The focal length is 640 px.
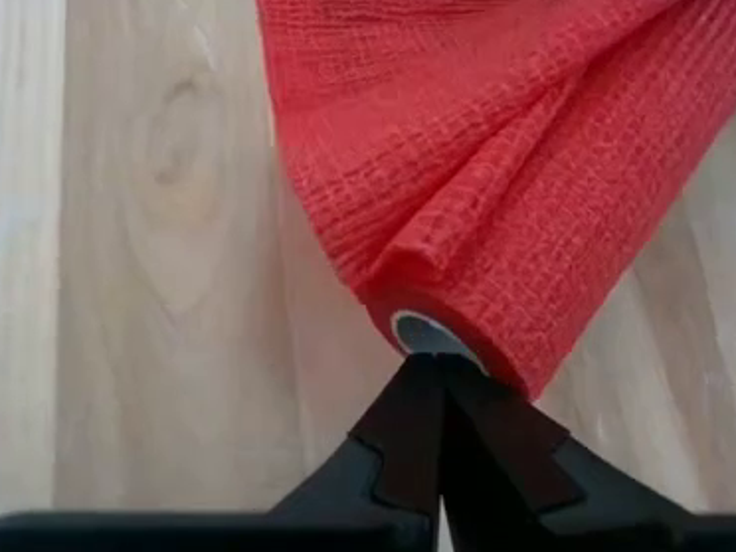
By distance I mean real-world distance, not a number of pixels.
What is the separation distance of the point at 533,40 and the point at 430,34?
0.096 feet

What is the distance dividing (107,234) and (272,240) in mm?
32

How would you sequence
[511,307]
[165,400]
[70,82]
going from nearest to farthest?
[511,307] < [165,400] < [70,82]

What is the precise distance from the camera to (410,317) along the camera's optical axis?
0.10 m

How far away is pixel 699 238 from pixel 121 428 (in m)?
0.14

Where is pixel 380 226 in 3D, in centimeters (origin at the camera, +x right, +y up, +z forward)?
(0.2, 0.8, 10.1)

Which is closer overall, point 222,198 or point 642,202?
point 642,202

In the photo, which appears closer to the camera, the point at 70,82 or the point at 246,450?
the point at 246,450

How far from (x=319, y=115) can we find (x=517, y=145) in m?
0.04

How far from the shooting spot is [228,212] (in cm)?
13.3

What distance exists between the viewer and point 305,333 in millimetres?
126

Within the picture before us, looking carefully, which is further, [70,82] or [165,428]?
[70,82]

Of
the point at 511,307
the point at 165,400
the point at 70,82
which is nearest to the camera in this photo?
the point at 511,307

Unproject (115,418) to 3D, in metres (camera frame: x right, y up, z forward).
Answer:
(-0.044, -0.025, 0.111)

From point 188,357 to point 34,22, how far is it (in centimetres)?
8.4

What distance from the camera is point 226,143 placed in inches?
5.51

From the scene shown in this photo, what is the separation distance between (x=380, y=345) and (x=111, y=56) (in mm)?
87

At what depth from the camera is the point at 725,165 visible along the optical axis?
0.18 metres

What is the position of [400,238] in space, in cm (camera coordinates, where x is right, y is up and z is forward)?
(0.5, 0.6, 9.4)

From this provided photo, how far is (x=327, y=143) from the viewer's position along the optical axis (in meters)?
0.11

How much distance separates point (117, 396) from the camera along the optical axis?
0.11 meters

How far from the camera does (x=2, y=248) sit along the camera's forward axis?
118 millimetres

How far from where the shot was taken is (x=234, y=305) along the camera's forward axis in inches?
4.92
